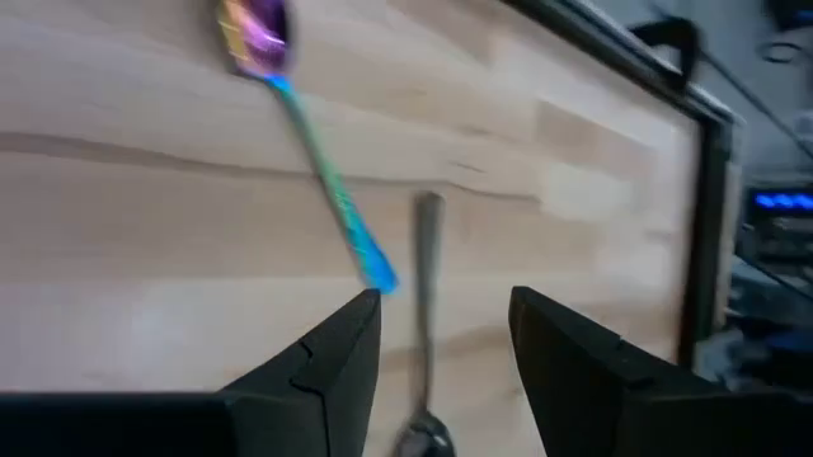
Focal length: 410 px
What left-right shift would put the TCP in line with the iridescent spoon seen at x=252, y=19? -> Left 0.075 metres
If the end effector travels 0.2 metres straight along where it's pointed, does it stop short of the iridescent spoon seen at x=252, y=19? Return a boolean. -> False
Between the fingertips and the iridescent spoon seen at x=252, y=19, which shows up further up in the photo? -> The iridescent spoon seen at x=252, y=19
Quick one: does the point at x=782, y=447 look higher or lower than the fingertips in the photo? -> Lower
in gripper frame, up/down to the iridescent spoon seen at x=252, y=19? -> Up 0.080 metres
